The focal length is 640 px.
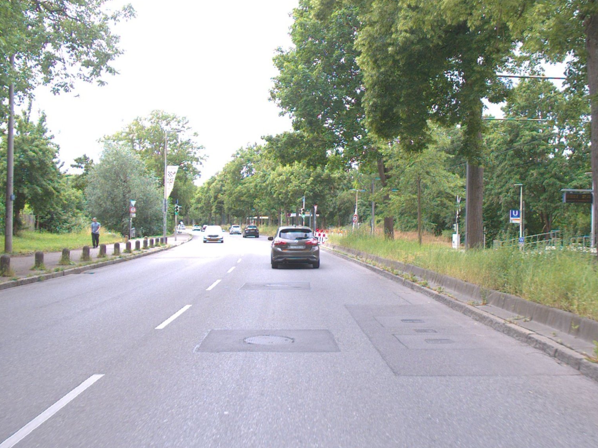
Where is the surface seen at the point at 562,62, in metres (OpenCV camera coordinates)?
(5.56, -3.25, 13.25)

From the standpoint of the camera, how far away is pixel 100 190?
2924 inches

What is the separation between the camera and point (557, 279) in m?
9.10

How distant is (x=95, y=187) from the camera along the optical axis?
74.1m

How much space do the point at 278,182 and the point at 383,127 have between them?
45162 mm

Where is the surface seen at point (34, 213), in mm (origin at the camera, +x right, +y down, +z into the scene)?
(-20092, -795, 49084)

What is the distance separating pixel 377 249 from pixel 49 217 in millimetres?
32070

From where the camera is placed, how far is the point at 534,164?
182 ft

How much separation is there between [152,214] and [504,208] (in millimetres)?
38950

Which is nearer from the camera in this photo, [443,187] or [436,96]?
[436,96]

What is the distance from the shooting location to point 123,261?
27825mm

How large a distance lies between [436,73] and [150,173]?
201 feet

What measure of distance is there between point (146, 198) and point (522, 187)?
139ft

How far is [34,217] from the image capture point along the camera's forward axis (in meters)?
47.1

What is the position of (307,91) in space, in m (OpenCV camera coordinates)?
(0.43, -6.21, 31.22)

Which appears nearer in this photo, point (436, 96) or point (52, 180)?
point (436, 96)

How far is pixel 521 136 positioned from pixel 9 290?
1866 inches

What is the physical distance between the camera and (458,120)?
1786 centimetres

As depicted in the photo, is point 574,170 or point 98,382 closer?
point 98,382

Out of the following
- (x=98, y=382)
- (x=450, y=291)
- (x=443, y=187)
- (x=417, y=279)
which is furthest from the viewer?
(x=443, y=187)

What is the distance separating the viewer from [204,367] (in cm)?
702

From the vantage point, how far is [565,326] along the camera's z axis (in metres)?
8.28

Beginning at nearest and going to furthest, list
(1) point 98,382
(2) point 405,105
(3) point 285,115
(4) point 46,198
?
(1) point 98,382, (2) point 405,105, (3) point 285,115, (4) point 46,198
